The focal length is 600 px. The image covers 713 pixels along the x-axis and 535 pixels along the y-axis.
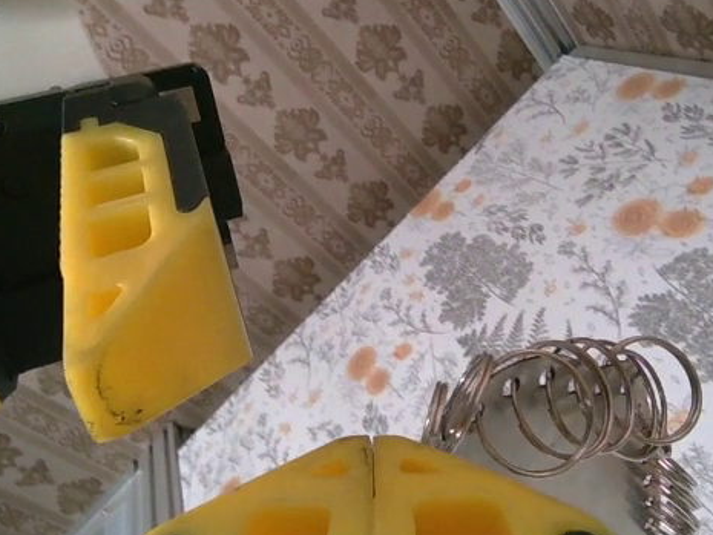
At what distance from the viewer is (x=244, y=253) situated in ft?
2.538

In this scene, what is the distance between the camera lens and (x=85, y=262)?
98mm

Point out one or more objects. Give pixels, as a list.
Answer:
- keyring (578,399)

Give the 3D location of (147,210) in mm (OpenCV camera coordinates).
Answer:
(-37, -10, 107)

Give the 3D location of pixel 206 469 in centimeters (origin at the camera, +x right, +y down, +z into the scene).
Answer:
(-17.7, 23.8, 71.7)

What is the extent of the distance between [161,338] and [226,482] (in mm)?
631

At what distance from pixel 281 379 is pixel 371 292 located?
151mm

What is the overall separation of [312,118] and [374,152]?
9.6 centimetres

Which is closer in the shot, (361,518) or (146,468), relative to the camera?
(361,518)

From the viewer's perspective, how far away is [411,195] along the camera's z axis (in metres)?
0.818

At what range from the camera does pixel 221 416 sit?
0.764 m

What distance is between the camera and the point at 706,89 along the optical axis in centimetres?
54.0

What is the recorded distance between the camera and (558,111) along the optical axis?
0.671m

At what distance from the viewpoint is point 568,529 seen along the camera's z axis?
0.065 metres

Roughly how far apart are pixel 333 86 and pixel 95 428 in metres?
0.678

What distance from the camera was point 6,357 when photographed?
6.05 inches

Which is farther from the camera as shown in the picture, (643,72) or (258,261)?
(258,261)

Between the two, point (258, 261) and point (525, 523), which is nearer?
point (525, 523)
